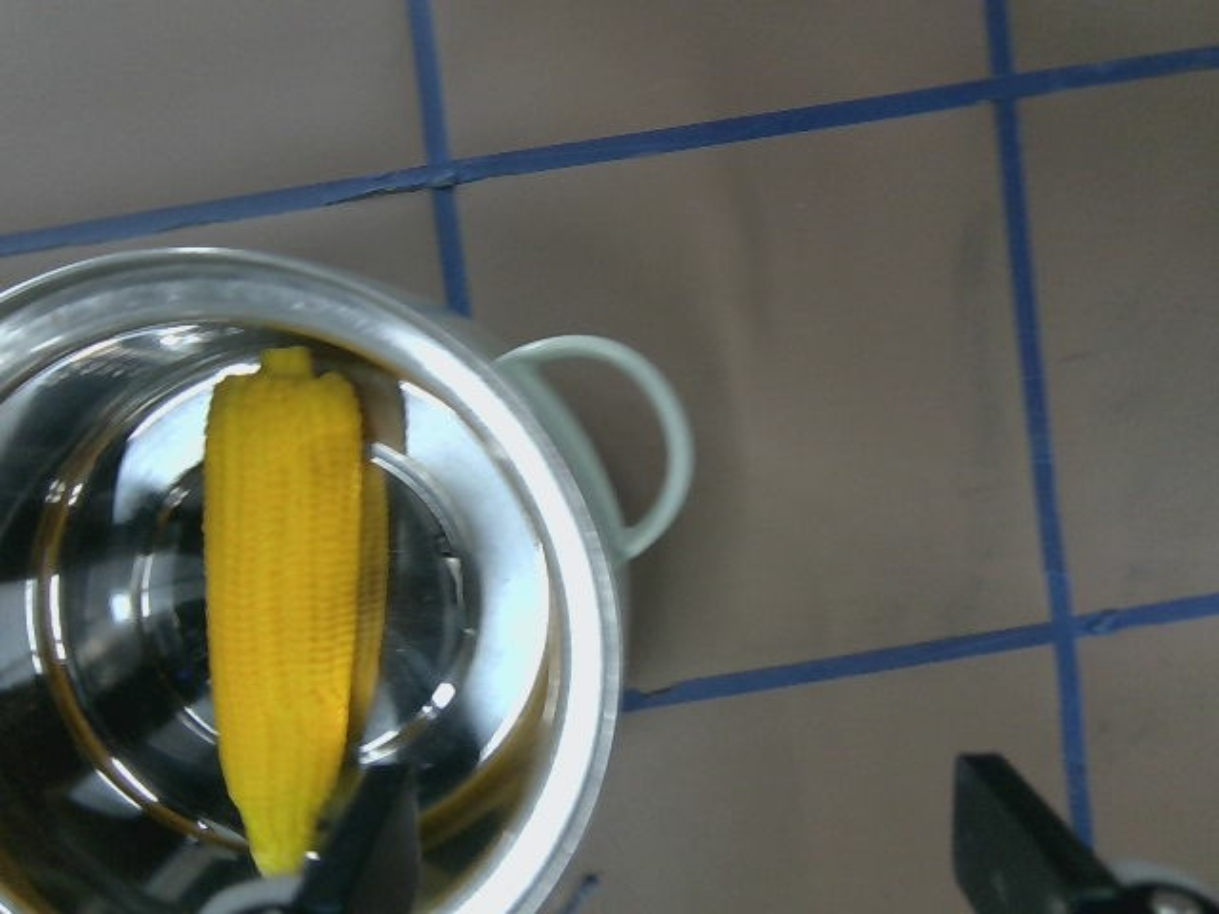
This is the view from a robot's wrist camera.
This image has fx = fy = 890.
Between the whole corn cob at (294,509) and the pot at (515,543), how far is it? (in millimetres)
About 82 millimetres, straight-line.

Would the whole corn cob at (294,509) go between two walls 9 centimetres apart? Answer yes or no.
Yes.

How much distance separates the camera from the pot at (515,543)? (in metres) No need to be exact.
0.33 metres or so.

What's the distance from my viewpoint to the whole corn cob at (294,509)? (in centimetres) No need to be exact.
It's 29 centimetres away.

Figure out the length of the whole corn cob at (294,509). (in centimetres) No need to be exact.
About 18 centimetres.

